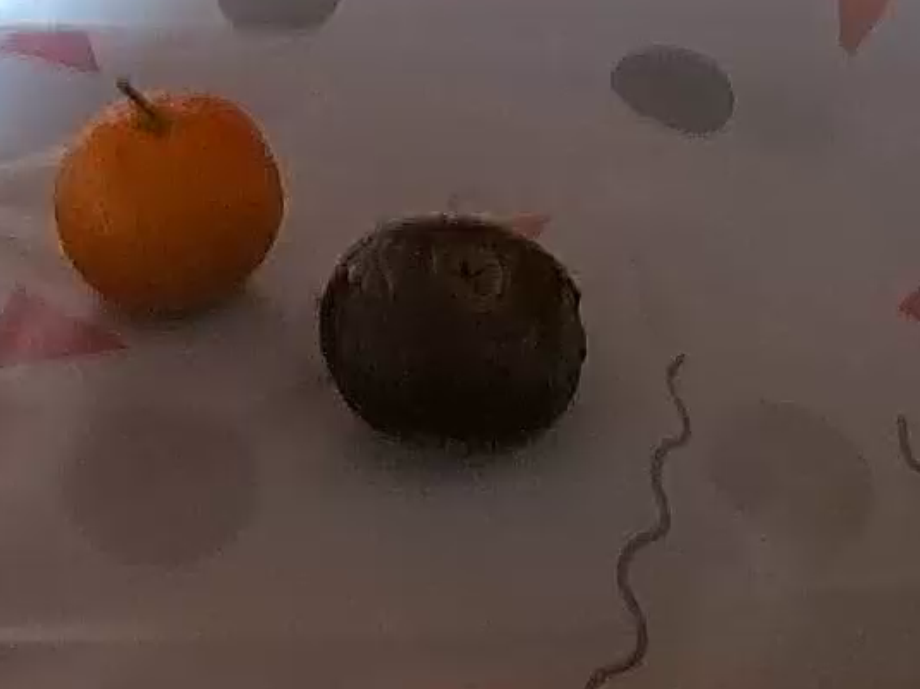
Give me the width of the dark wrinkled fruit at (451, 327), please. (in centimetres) 4
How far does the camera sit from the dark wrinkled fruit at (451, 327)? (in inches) 6
